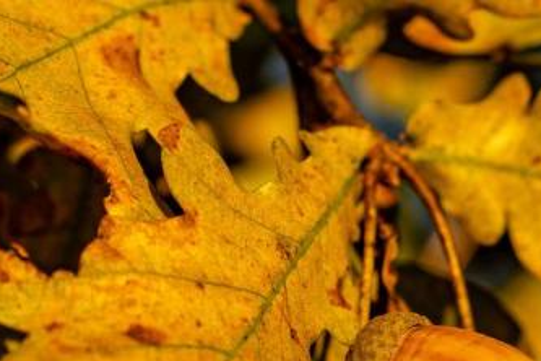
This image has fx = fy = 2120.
What's the z-distance of the stem at <441, 231> from the camera? -> It's about 330 mm away.
